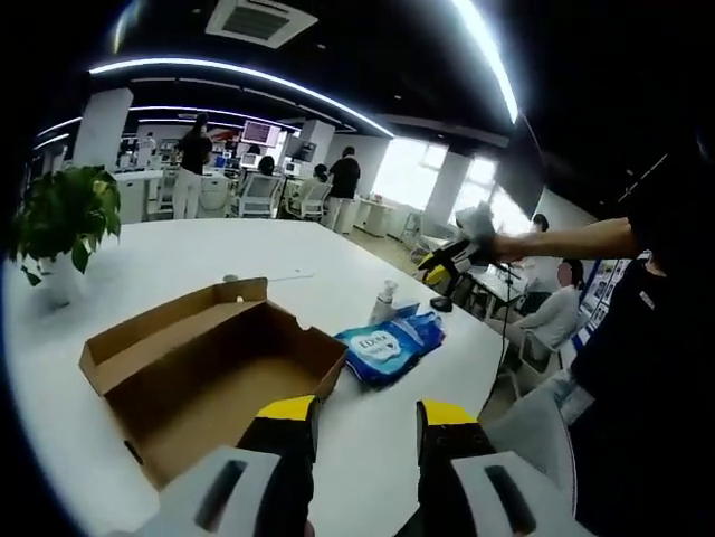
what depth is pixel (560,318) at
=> ~1.19 metres
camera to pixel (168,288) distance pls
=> ~0.39 metres
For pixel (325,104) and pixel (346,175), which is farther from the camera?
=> Pixel (325,104)
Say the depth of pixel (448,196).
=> ~4.16 metres
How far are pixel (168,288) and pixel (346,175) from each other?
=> ~3.14 metres
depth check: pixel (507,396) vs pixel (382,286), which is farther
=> Pixel (507,396)
